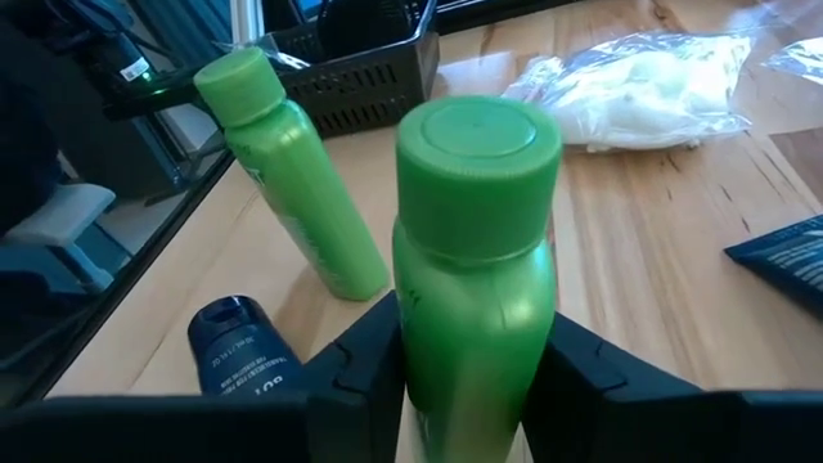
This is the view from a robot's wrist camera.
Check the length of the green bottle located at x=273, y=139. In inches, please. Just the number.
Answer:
4
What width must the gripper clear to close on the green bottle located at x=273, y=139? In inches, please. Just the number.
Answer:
1
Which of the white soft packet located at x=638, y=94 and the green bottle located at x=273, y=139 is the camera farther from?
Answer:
white soft packet
